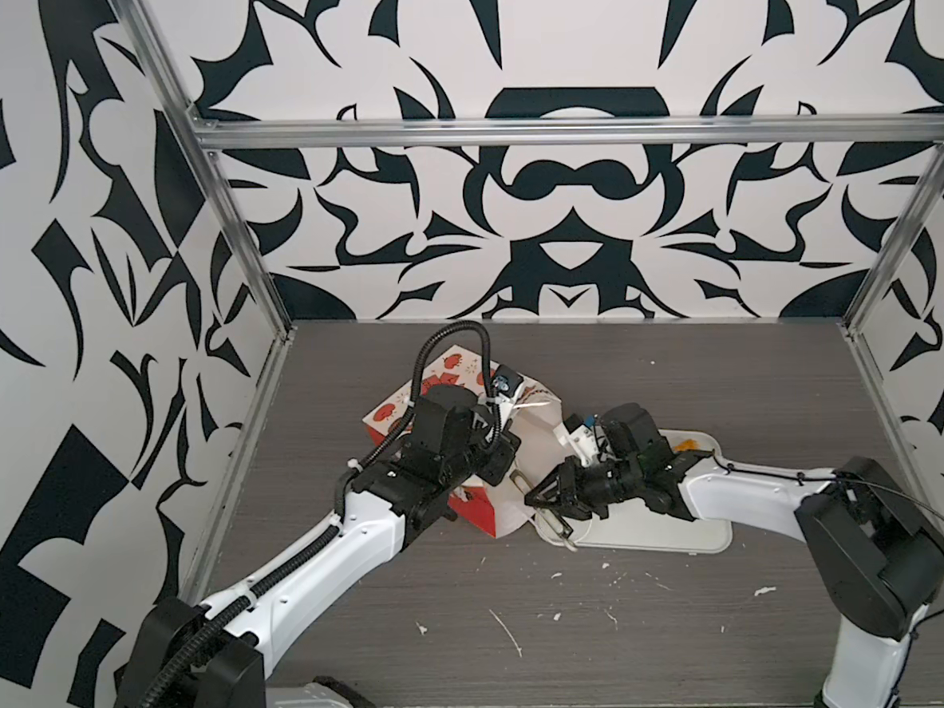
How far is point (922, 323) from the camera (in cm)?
106.6
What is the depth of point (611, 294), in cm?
122.5
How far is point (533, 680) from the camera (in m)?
0.813
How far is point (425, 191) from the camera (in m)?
1.059
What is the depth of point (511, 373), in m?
0.731
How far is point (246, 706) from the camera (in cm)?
43.1
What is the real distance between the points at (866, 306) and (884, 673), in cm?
84.1
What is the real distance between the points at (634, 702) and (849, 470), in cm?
44.7
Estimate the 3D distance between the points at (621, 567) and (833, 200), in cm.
73.9
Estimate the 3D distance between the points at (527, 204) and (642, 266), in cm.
25.7
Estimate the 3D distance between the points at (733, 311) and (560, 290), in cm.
36.7
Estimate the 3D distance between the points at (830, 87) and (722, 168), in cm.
19.1
